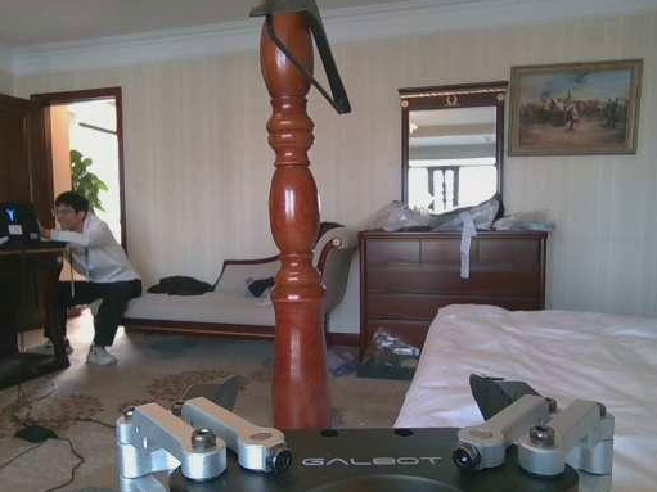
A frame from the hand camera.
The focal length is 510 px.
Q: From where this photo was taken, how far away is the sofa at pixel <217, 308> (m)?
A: 3.40 m.
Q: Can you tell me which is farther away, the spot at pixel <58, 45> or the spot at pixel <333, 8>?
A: The spot at pixel <58, 45>.
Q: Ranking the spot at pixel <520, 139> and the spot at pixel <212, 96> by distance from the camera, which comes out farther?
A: The spot at pixel <212, 96>.
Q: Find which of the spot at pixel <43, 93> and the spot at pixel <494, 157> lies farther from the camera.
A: The spot at pixel <43, 93>.
